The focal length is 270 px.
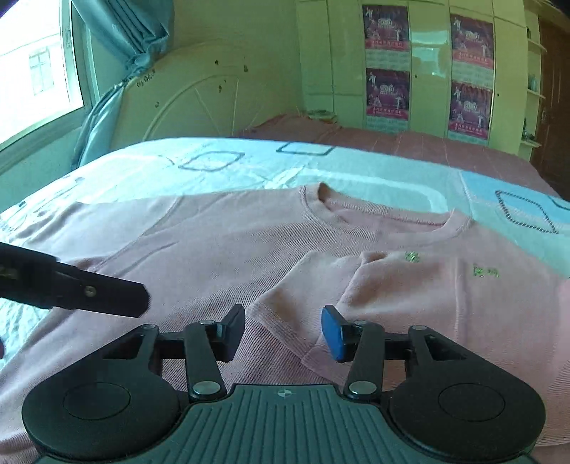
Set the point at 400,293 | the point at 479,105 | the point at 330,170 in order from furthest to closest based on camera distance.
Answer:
the point at 479,105, the point at 330,170, the point at 400,293

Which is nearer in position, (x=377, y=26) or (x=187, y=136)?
(x=187, y=136)

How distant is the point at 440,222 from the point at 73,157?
115.7cm

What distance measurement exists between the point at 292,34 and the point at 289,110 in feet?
2.490

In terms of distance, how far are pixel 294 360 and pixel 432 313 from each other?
0.107 meters

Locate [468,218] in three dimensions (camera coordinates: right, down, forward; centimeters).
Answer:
(21.1, -3.3, 25.3)

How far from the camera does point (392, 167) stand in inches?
16.11

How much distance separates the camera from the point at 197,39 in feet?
3.423

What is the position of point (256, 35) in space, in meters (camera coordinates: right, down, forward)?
(-0.200, -1.474, 1.426)

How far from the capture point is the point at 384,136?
1572 mm

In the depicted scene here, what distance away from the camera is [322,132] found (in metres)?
1.698

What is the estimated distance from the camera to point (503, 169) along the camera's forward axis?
3.299 feet

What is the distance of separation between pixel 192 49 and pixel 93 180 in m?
1.005

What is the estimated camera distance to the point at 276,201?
1.077ft

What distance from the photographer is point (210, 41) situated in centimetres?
110.6

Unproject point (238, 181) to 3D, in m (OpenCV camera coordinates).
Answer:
(-0.073, -0.101, 0.403)

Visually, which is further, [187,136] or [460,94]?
[460,94]

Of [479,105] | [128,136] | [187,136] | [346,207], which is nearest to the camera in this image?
[346,207]

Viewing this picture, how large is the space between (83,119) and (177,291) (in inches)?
42.49

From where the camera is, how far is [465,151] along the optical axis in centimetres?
123.5

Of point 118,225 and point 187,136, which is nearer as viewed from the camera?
point 118,225

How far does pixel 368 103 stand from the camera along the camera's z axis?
81.09 inches

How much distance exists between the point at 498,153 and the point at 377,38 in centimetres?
136.8
